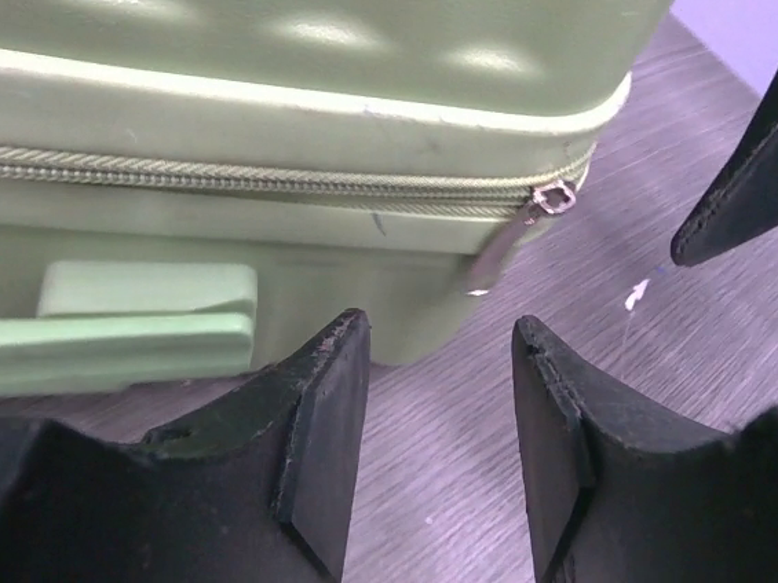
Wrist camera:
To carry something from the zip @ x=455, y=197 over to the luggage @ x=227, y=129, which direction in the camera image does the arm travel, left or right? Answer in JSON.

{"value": "left"}

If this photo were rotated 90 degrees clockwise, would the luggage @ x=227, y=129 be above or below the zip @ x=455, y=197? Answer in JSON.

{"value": "above"}

